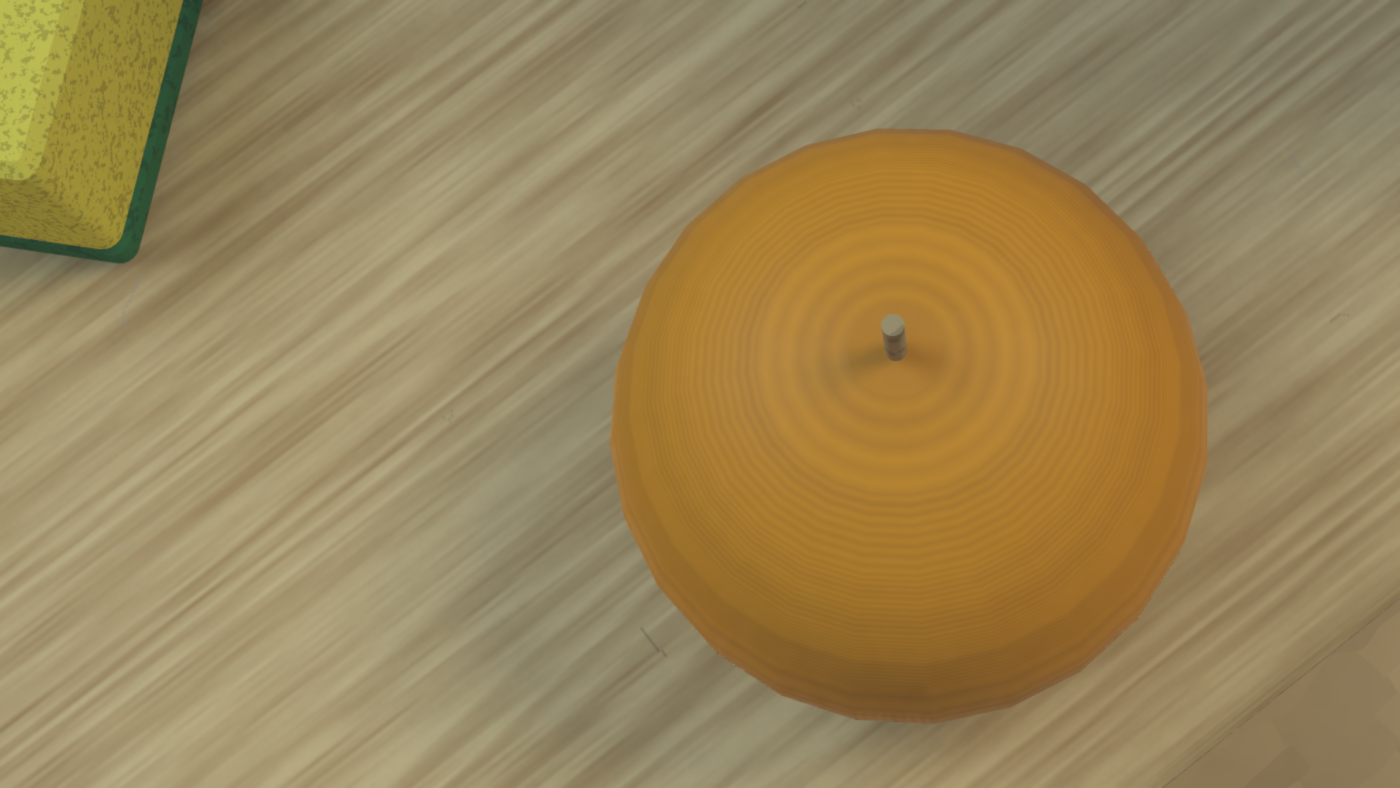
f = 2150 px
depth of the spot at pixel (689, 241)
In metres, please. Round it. about 0.27m
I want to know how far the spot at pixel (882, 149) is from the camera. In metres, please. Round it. about 0.26m
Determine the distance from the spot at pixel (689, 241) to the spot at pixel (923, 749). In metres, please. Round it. about 0.08m
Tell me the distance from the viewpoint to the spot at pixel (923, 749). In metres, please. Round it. about 0.30m
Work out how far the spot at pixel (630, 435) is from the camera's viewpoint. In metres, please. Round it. about 0.26m
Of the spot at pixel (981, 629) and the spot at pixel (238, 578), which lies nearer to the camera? the spot at pixel (981, 629)
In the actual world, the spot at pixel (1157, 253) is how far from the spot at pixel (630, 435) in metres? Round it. about 0.10m
